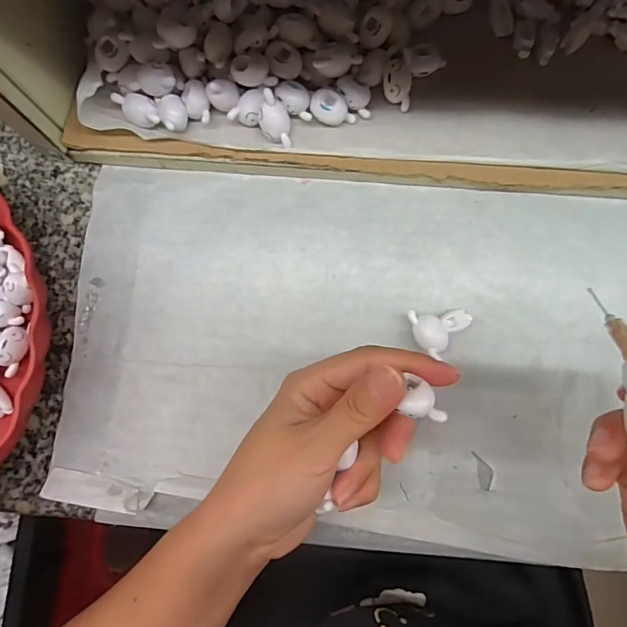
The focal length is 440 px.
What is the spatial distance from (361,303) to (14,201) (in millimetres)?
242

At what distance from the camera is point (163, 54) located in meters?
0.270

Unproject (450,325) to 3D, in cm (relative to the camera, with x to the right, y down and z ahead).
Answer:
(8.0, 0.7, 25.8)

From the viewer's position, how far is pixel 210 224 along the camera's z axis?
11.25 inches

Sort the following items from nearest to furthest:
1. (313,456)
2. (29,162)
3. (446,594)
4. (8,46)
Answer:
(313,456) < (8,46) < (446,594) < (29,162)

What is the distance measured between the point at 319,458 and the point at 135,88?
243 mm

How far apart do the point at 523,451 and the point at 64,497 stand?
0.864ft

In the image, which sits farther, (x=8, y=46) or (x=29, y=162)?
(x=29, y=162)

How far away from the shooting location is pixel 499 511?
0.247 meters

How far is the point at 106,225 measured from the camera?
0.287 metres

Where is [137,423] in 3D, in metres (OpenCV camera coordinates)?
(-0.106, 0.066, 0.265)

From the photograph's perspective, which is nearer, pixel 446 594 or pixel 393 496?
pixel 393 496

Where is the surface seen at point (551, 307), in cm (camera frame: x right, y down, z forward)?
(14.4, -0.4, 26.7)

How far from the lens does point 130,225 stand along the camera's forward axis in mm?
288

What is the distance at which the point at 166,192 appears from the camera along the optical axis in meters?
0.292

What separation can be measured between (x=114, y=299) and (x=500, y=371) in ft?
0.793

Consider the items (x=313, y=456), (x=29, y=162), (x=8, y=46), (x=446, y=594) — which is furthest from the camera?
(x=29, y=162)

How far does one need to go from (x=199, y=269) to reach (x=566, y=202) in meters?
0.235

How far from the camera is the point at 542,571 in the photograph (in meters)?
0.324

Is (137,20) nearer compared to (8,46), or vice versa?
(8,46)

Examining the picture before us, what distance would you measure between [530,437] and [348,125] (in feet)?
0.713

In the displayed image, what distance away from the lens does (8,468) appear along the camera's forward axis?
0.868 feet

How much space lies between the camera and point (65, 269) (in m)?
0.288
